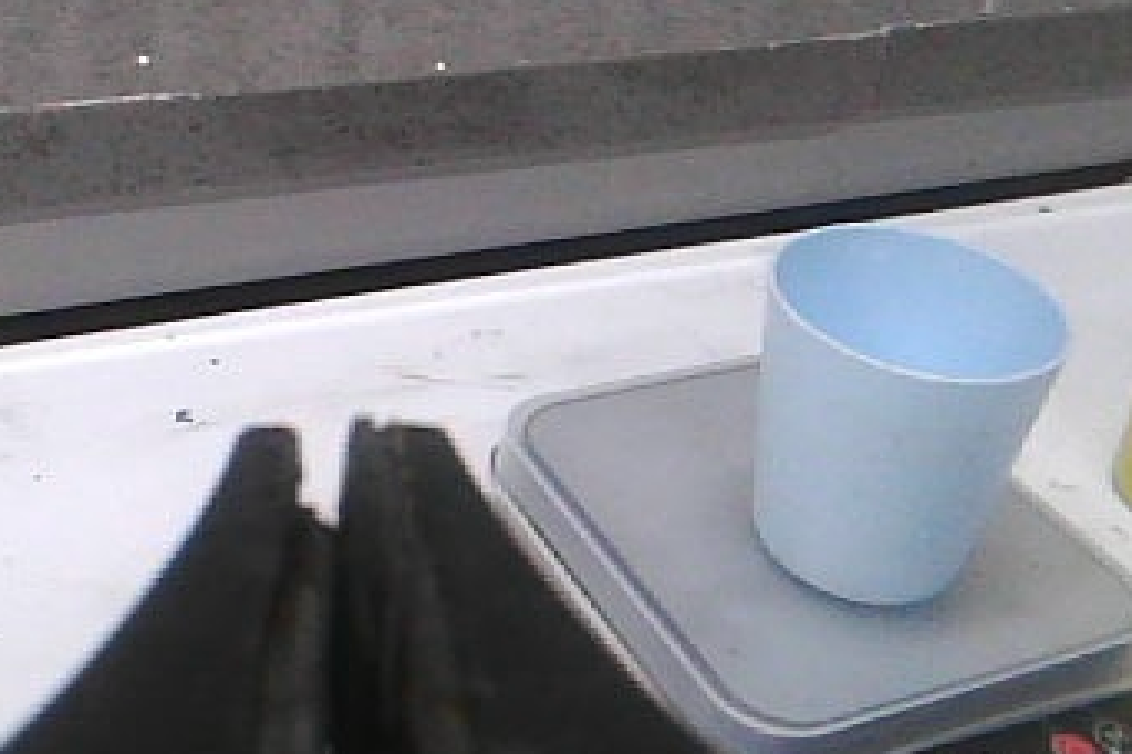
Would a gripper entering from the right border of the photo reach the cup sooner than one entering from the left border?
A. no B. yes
B.
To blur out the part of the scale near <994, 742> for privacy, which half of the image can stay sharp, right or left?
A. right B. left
B.
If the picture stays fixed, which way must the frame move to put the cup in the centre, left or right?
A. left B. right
B.
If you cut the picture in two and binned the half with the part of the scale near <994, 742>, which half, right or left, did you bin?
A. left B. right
B.
